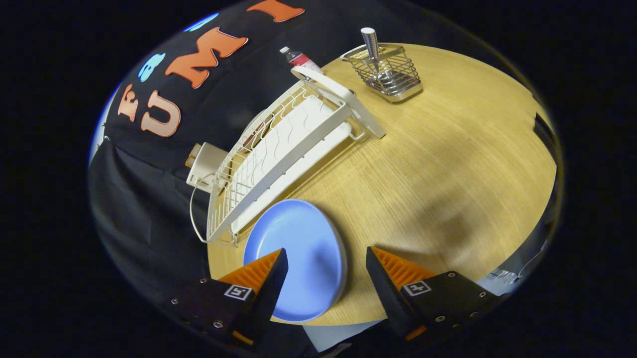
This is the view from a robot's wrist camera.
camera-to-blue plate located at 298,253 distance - 19 centimeters
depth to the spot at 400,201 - 15 centimeters
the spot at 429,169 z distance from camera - 15 centimeters
